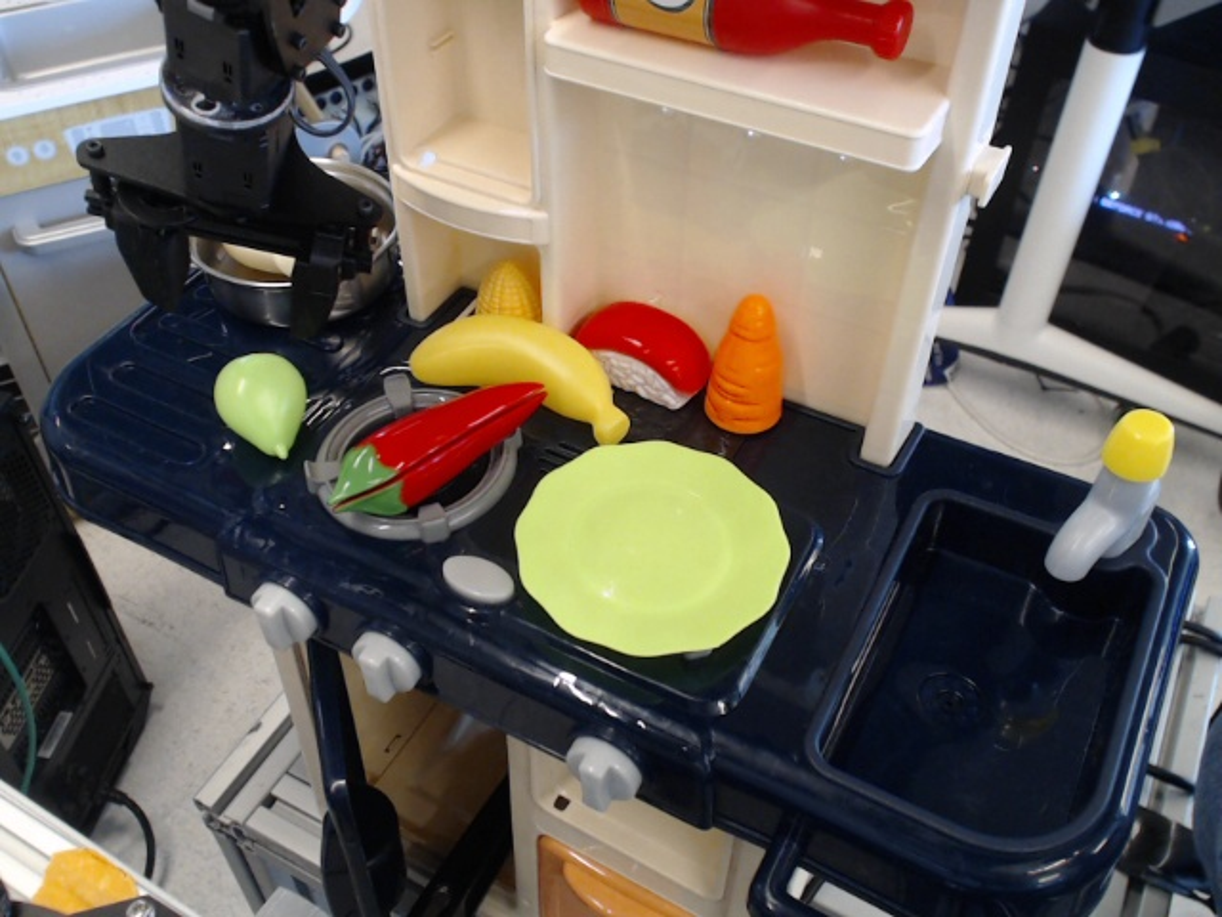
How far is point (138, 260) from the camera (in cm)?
42.1
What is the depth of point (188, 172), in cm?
38.7
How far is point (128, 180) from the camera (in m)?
0.397
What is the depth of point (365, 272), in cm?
43.1
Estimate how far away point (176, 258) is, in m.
0.450
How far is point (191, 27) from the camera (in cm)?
34.0
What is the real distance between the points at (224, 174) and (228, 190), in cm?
0.7
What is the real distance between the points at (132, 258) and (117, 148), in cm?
4.0
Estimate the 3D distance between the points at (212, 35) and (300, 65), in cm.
2.9
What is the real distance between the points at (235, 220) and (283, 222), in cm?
1.7
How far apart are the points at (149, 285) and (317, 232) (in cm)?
7.2
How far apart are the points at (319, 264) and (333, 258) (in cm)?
0.5
